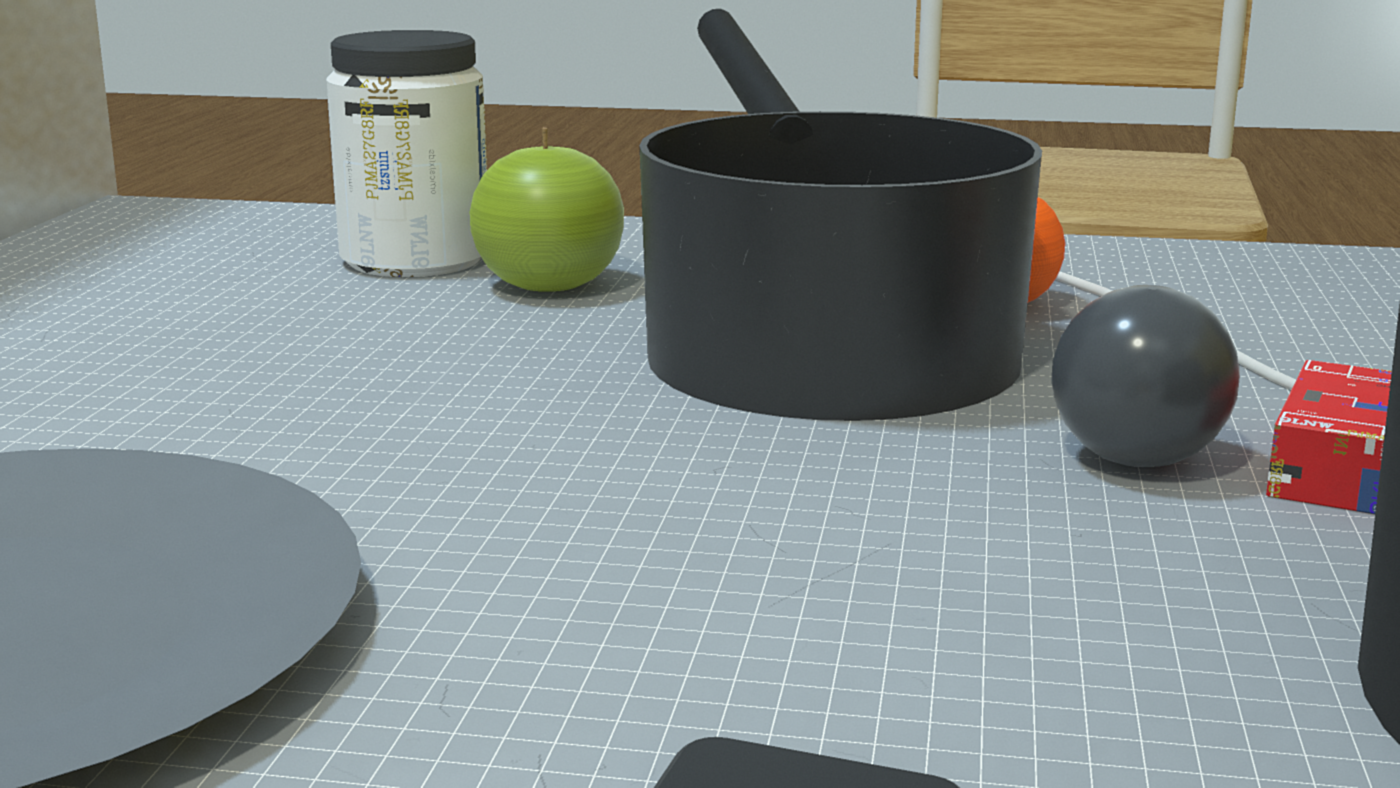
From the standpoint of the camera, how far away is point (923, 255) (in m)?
0.64

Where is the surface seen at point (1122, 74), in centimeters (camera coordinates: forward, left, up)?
(215.1, -54.6, 41.3)

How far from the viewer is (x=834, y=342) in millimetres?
651

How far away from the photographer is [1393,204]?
397.9 cm

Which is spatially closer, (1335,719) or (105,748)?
(105,748)

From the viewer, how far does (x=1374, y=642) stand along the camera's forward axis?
0.45m

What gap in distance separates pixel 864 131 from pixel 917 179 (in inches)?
1.34

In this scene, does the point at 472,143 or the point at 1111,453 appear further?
the point at 472,143

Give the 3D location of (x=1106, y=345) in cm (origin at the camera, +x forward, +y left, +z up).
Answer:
(58.6, -14.3, 1.7)

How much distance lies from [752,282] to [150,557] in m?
0.25

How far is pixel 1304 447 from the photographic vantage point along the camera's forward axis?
578mm

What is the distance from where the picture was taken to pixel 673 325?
0.69 m

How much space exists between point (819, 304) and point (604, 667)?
0.22 metres

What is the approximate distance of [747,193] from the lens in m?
0.64

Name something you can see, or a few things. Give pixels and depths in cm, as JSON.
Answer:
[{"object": "ball", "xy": [1145, 376], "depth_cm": 57.8}, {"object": "jar", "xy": [406, 150], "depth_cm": 84.0}]

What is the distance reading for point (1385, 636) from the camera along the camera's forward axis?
0.44m

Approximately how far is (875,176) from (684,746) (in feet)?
1.41

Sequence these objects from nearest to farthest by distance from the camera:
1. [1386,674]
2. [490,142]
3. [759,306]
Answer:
[1386,674]
[759,306]
[490,142]
